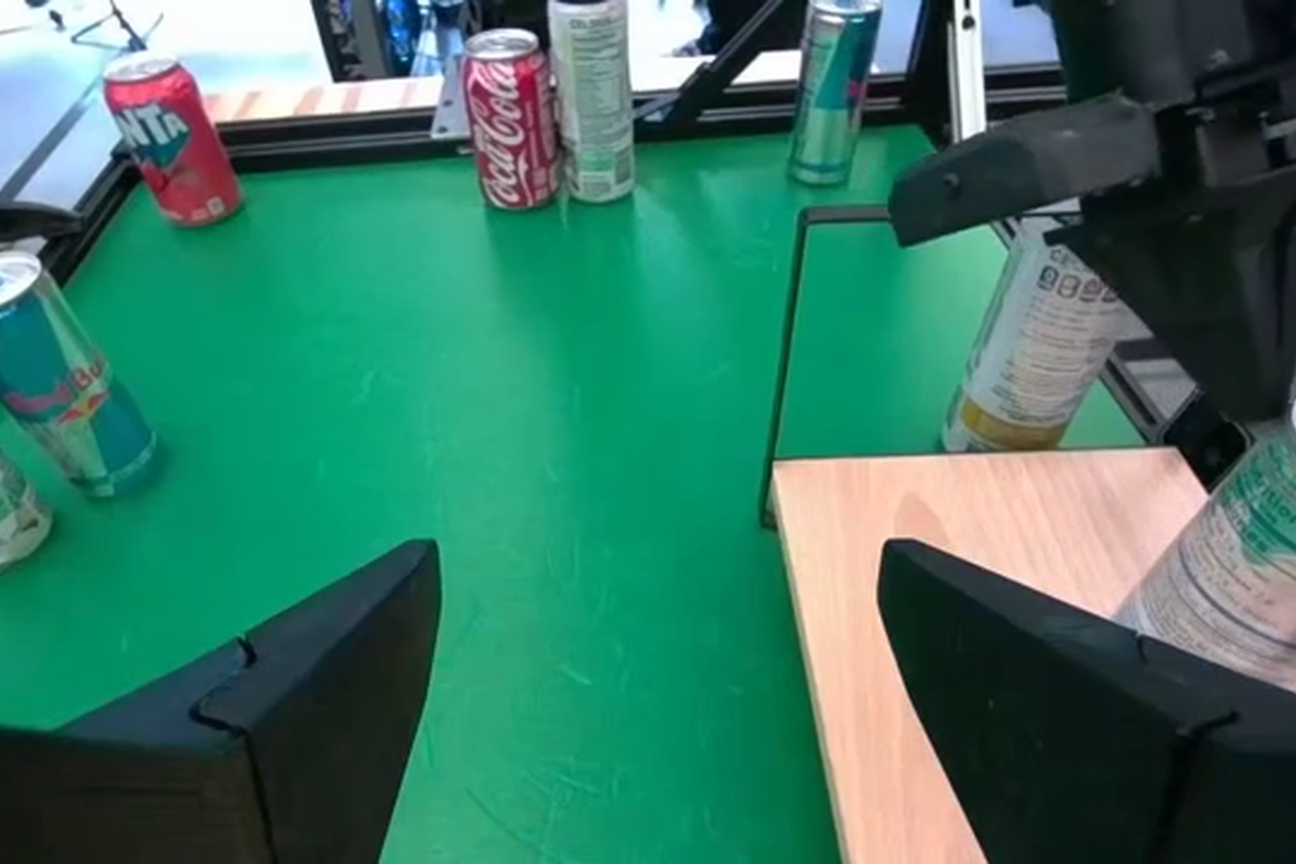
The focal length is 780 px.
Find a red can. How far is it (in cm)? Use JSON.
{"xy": [152, 85], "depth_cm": 57.4}
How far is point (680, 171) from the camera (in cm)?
66.5
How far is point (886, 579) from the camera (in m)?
0.105
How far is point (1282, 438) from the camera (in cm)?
20.7
